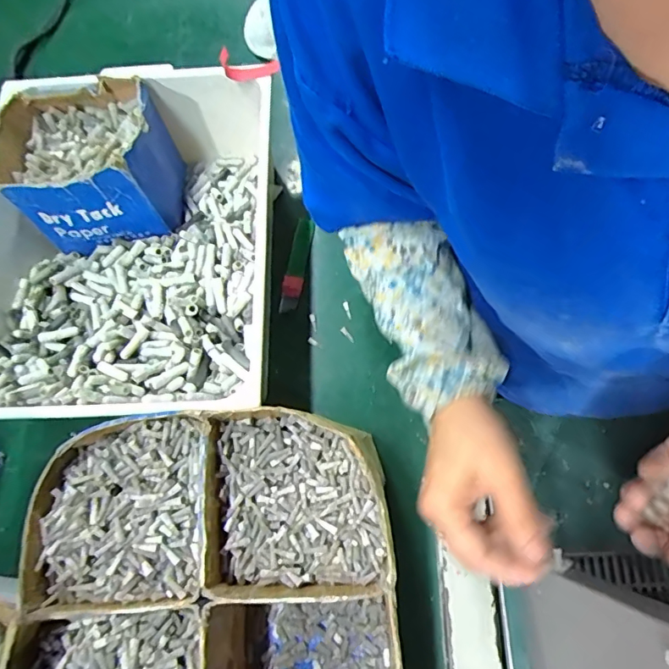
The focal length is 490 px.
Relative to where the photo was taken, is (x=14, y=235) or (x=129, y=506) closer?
(x=129, y=506)

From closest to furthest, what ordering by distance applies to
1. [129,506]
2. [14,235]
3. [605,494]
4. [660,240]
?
1. [660,240]
2. [129,506]
3. [605,494]
4. [14,235]

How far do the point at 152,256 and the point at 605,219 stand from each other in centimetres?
44.2

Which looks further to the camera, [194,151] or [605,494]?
[194,151]

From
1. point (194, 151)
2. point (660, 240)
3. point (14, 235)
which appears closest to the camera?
point (660, 240)

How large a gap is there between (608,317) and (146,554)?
35.6cm

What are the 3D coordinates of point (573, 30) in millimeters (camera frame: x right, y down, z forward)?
(79, -99, 160)

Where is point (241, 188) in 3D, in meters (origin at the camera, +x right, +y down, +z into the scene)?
(-0.105, -0.167, 0.584)

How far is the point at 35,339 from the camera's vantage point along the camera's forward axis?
1.616ft

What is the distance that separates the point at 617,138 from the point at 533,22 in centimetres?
5.0

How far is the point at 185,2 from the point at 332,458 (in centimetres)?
67.8

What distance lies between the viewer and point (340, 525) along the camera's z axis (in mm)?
385

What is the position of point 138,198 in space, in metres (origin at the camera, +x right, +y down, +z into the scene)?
(-0.192, -0.133, 0.506)

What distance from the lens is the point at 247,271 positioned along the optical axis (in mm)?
475

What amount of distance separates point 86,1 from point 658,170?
0.766 m

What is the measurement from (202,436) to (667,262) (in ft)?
1.080

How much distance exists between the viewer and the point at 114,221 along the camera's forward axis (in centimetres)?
51.3

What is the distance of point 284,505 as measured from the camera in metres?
0.403

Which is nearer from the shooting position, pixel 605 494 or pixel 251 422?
pixel 251 422

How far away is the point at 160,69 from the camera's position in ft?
1.738

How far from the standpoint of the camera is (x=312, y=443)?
0.404m

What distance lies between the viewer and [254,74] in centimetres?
51.4

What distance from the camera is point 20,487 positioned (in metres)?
0.531
